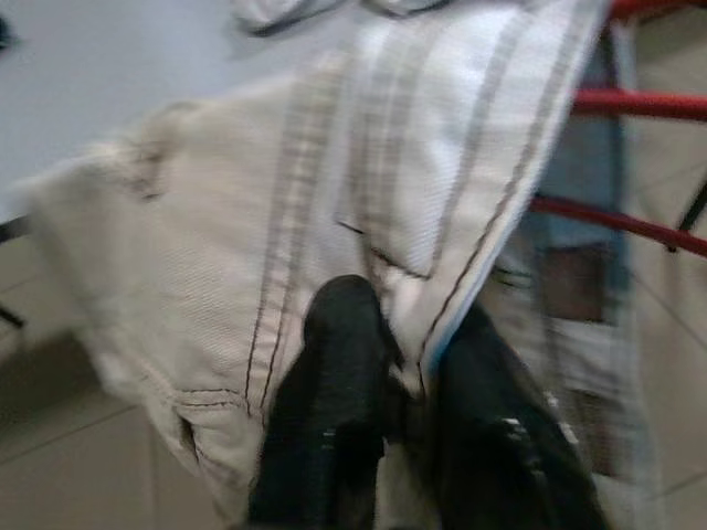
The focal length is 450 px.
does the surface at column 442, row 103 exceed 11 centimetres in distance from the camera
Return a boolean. False
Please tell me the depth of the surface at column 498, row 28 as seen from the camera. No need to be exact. Looks like 8 centimetres.
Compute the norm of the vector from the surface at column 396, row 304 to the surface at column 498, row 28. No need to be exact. Best guess: 5 centimetres.
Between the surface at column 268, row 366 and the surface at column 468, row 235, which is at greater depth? That would be the surface at column 268, row 366.
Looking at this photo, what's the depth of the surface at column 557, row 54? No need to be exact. It's 7 centimetres away.
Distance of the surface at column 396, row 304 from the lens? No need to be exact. Its depth is about 8 centimetres.
